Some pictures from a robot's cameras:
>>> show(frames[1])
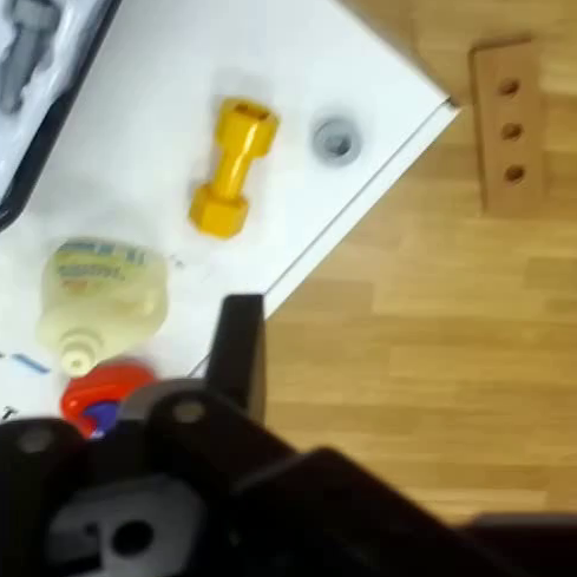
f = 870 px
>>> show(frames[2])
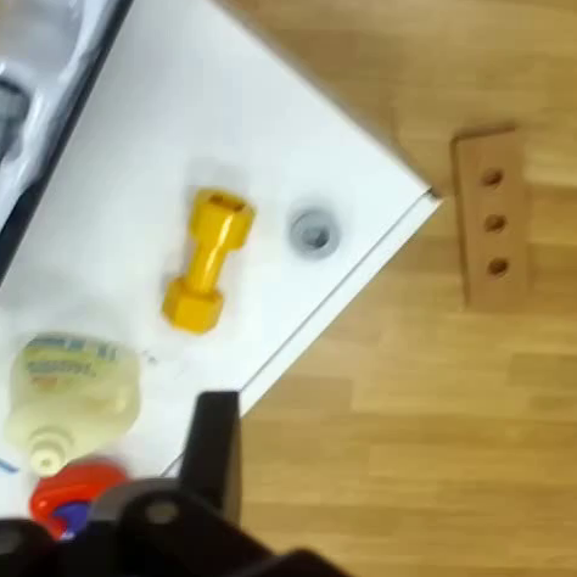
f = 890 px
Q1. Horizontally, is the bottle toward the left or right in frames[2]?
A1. left

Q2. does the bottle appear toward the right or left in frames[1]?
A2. left

